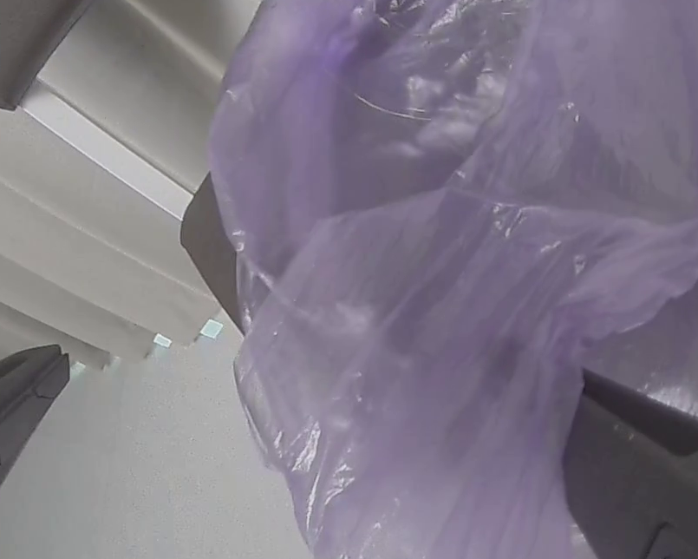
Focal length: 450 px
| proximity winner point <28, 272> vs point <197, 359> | point <28, 272> |
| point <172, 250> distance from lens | 711 mm |
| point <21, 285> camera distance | 793 mm |
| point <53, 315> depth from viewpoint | 893 mm |
